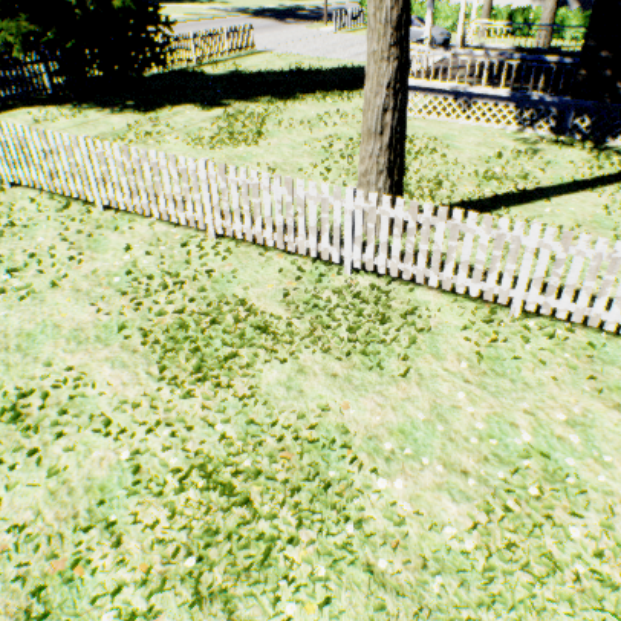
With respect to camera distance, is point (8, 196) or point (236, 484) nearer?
point (236, 484)

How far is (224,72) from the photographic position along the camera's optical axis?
20.6 m

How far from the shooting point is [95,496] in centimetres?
462

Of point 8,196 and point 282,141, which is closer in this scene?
point 8,196

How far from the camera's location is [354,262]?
727 cm

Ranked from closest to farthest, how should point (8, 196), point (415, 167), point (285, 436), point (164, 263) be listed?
point (285, 436), point (164, 263), point (8, 196), point (415, 167)

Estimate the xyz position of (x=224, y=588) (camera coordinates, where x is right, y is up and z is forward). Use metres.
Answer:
(-0.62, -2.04, 3.89)

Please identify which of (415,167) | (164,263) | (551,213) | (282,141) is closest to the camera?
(164,263)

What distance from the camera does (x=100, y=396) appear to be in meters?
5.58

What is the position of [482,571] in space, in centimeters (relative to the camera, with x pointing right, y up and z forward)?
(134, -200, 385)

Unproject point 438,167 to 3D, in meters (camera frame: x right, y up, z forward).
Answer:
(3.05, 3.42, 11.18)

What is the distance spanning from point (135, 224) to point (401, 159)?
15.9ft

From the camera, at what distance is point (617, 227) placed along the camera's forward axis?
8554mm

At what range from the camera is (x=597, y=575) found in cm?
384

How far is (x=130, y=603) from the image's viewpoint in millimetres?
3879

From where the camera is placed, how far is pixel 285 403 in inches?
213

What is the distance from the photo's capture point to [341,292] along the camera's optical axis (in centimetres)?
698

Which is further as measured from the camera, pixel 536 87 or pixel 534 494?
pixel 536 87

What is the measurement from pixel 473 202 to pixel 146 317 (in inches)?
258

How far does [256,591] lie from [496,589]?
1.82 meters

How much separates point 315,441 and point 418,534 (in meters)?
1.28

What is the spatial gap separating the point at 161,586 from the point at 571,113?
561 inches

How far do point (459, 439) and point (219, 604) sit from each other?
2.56 meters
